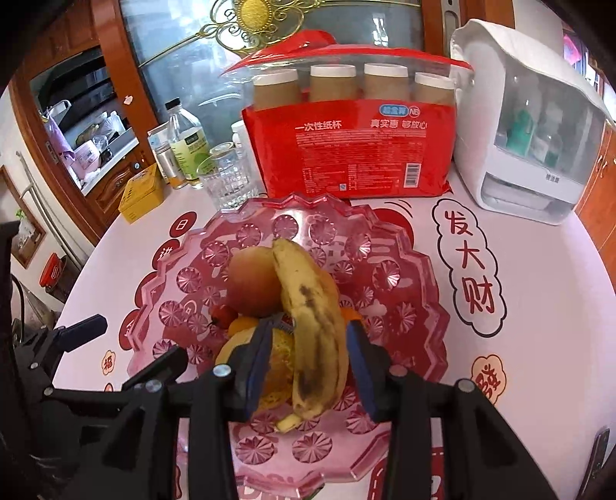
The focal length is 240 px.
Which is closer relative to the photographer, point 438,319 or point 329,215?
point 438,319

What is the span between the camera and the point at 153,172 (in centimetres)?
45.7

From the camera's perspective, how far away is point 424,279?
6.69 inches

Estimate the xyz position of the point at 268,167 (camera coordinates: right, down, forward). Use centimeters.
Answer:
(-5.5, -13.2, 29.8)

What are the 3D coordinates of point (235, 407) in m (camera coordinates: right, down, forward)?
(-0.024, 0.048, 0.065)

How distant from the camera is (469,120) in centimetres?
24.1

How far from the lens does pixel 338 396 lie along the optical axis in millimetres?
138

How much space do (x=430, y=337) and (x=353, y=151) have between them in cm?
23.1

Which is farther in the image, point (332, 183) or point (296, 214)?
point (332, 183)

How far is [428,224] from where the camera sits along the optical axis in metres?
0.290

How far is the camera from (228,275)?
8.25 inches

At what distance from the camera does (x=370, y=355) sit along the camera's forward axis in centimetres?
8.9

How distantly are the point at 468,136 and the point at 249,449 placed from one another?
0.458 m

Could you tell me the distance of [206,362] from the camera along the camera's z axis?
19.8cm

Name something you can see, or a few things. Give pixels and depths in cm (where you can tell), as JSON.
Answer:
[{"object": "pink glass fruit plate", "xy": [404, 246]}, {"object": "banana", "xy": [312, 319], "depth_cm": 14.8}]

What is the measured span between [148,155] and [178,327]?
1.762 ft

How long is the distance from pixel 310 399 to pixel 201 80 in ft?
1.895

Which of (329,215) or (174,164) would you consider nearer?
(329,215)
